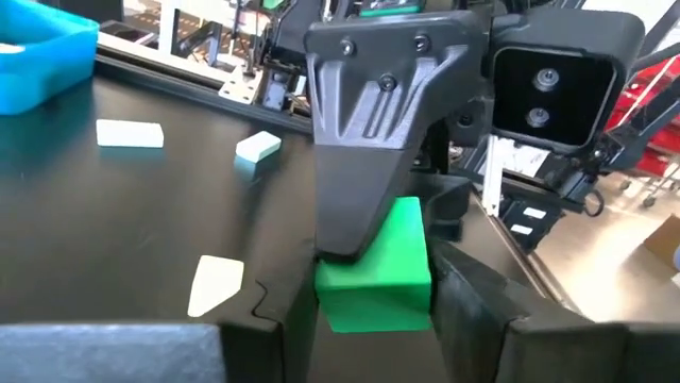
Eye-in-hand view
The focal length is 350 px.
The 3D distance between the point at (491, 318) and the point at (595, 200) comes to 780 millimeters.
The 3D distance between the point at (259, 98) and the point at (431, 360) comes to 434 millimeters.
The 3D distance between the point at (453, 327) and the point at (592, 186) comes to 737 millimeters.
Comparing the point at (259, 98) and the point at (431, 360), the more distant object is the point at (259, 98).
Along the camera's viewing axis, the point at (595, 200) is 681 millimeters out.
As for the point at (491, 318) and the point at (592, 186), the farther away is the point at (592, 186).
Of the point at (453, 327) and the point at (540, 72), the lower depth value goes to the point at (453, 327).
